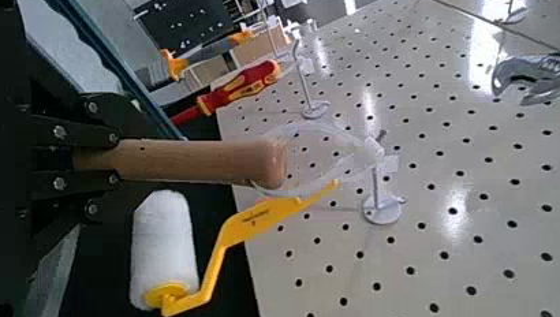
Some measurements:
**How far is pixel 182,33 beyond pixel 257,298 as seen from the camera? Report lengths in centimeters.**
Pixel 182,33 is farther by 380.4 cm.

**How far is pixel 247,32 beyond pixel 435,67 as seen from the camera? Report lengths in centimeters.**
Pixel 247,32 is farther by 10.0 cm.

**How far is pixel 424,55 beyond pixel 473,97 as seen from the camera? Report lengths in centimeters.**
Pixel 424,55 is farther by 7.4 cm.

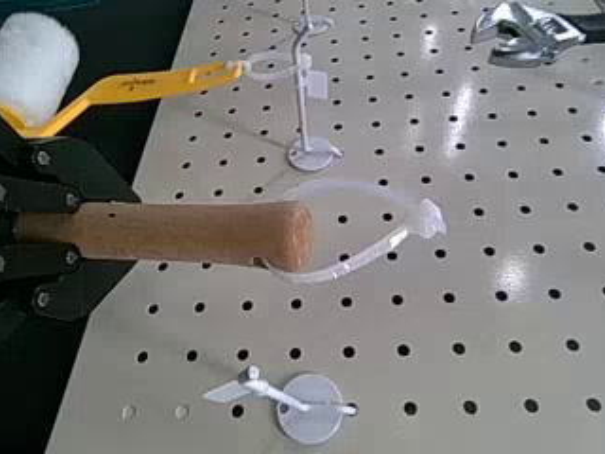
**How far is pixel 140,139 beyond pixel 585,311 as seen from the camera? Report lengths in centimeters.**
Pixel 140,139 is farther by 14.3 cm.

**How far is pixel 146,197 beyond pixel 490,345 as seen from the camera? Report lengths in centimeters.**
Pixel 146,197 is farther by 8.6 cm.

